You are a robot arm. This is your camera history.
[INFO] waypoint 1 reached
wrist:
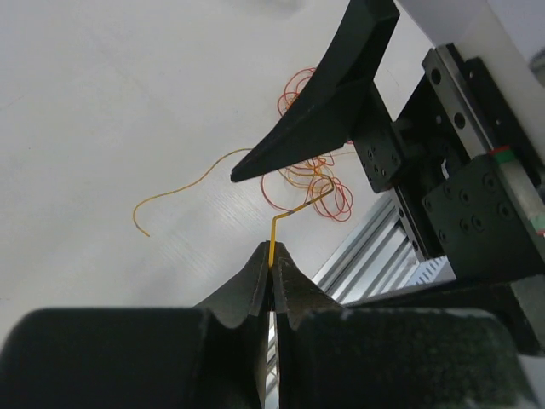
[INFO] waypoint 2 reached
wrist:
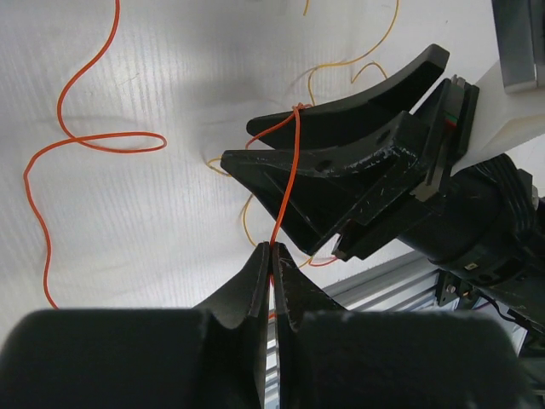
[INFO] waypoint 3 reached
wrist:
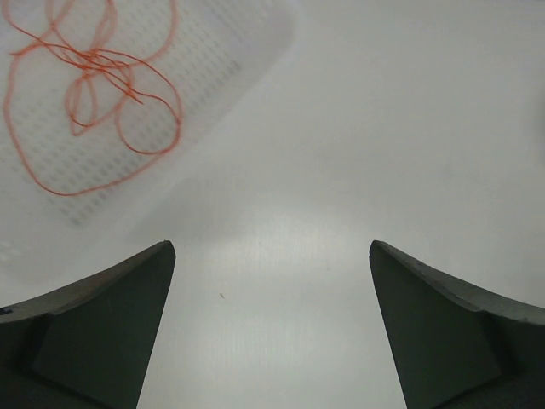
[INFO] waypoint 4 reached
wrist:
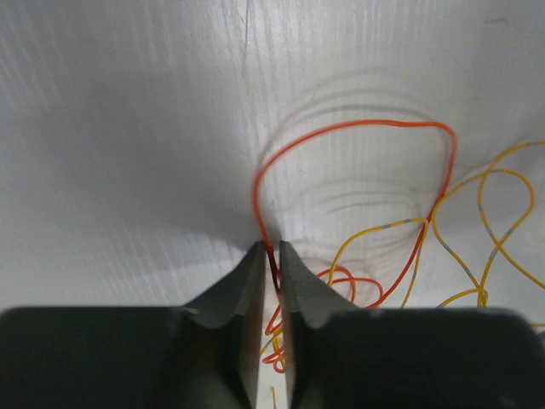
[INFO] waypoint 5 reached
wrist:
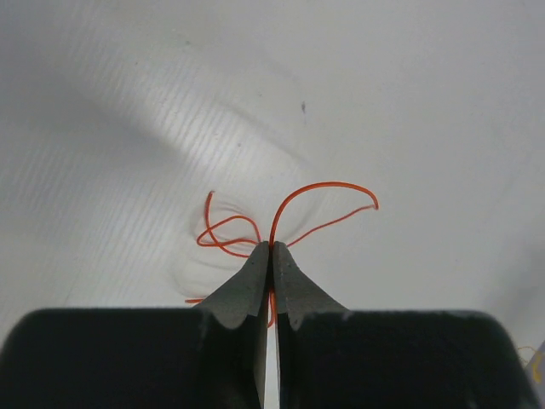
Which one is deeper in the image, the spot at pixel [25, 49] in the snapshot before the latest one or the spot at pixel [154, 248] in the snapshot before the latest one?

The spot at pixel [154, 248] in the snapshot before the latest one

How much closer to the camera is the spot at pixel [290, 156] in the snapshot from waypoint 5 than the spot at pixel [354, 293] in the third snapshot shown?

19.9 cm

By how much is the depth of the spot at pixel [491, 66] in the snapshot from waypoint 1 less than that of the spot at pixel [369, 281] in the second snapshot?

29.2 cm

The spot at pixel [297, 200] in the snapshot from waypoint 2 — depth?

18.8 cm

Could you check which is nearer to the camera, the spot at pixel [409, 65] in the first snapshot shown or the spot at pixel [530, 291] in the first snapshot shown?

The spot at pixel [530, 291] in the first snapshot shown

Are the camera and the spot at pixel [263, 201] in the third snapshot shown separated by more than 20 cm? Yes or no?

Yes

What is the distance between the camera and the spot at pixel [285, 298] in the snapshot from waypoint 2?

8.2 cm

